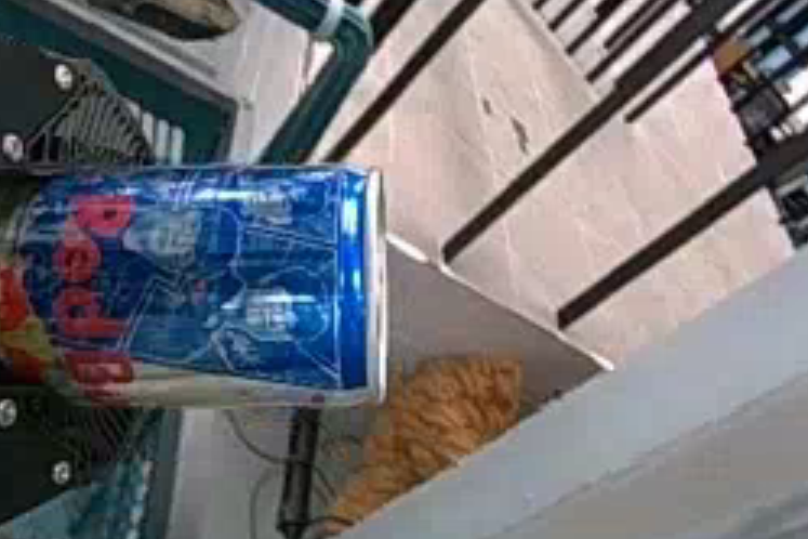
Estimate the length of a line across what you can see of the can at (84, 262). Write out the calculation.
True span: about 4.7 cm
Edges: (84, 176), (84, 404)
Apparent span = 404 - 176 = 228 px
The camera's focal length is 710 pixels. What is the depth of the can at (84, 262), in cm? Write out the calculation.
Depth = focal length * true span / apparent span = 710 * 4.7 / 228 = 14.6 cm
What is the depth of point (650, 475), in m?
0.225
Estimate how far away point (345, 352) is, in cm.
14.0
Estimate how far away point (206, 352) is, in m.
0.138
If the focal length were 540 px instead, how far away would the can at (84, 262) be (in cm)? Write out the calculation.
Depth = focal length * true span / apparent span = 540 * 4.7 / 228 = 11.1 cm
